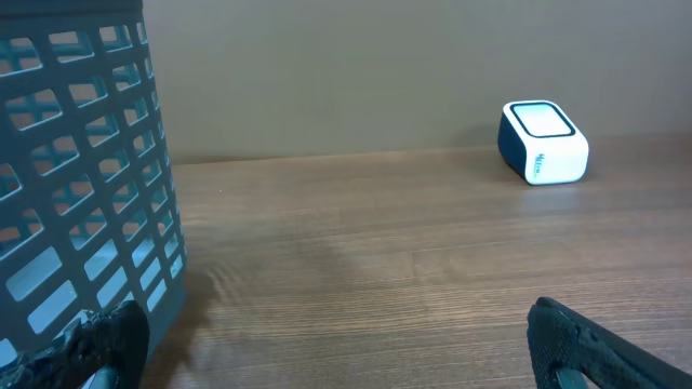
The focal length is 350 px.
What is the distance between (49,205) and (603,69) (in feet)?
2.409

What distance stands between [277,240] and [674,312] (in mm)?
387

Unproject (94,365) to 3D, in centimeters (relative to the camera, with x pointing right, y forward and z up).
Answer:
(-5.1, 7.0, -3.4)

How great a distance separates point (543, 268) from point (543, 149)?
7.68 inches

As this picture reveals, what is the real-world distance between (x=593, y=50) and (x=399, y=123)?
329 mm

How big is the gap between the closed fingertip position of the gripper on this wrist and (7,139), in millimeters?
161

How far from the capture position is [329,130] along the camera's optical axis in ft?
2.005

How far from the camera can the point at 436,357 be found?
275 mm

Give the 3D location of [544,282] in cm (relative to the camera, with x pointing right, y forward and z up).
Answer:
(19.0, 33.7, -8.4)

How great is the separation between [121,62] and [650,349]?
0.430m

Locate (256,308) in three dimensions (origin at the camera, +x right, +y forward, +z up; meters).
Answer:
(-0.085, 0.328, -0.106)

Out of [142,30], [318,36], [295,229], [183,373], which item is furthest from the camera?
[318,36]

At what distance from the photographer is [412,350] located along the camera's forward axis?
0.281 meters

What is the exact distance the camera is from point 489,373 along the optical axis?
0.261m

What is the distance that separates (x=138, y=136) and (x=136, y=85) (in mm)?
40

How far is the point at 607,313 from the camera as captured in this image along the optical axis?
0.301 metres

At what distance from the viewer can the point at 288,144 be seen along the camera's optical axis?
0.621 metres

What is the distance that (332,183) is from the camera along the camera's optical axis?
537 millimetres

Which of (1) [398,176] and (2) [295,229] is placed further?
(1) [398,176]

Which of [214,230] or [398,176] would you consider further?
[398,176]

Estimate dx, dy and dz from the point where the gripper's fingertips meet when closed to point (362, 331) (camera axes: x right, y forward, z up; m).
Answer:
(0.014, 0.205, -0.083)

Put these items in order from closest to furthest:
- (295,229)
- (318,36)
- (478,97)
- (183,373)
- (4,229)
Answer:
(4,229), (183,373), (295,229), (318,36), (478,97)

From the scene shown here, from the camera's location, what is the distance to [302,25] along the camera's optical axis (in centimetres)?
52.3

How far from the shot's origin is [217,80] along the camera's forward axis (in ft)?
1.833

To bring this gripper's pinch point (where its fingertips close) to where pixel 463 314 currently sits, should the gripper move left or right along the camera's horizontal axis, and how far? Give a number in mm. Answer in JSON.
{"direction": "right", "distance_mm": 103}

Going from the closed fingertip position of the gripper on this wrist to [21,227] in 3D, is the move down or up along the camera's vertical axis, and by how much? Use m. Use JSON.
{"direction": "up", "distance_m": 0.019}

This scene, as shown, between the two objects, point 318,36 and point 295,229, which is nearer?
point 295,229
